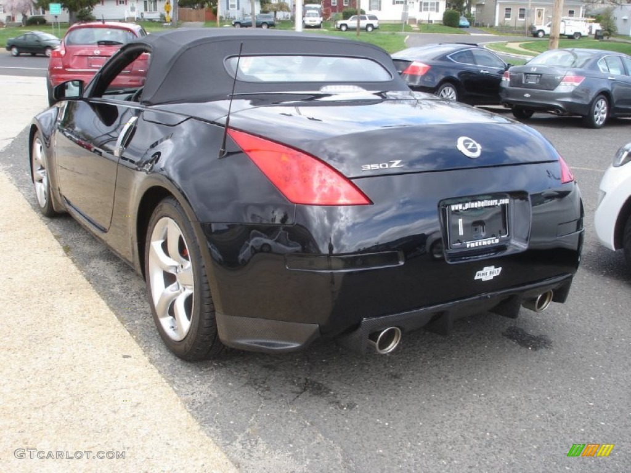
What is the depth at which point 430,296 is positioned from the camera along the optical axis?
2824 mm

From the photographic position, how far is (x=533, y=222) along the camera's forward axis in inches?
121

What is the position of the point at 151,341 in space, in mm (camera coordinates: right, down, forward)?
(-831, 534, 3531)

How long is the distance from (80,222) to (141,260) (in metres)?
1.22

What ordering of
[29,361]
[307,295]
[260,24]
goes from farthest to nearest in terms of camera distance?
[260,24]
[29,361]
[307,295]

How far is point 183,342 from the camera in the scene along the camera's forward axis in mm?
3211

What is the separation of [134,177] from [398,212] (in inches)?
58.8

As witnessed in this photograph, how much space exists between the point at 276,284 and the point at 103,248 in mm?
2753

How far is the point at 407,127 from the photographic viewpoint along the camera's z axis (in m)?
2.94

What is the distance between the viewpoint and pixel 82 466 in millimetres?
2502

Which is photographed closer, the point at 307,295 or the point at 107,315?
the point at 307,295

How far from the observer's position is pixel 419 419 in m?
2.87

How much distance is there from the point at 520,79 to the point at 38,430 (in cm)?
1239

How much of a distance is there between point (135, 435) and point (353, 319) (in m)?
0.96

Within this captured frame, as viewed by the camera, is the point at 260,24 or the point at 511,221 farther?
the point at 260,24

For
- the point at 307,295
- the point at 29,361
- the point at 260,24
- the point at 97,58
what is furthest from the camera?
the point at 260,24

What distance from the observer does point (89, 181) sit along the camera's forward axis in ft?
14.2

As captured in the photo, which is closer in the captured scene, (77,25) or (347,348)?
(347,348)

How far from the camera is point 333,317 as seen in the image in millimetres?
2689

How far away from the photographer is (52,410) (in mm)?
2852

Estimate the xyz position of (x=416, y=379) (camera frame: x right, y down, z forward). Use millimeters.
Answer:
(466, 659, 3213)

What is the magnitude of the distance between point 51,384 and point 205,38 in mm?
2039

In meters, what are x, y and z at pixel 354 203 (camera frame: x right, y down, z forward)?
(0.15, -0.13, 2.65)
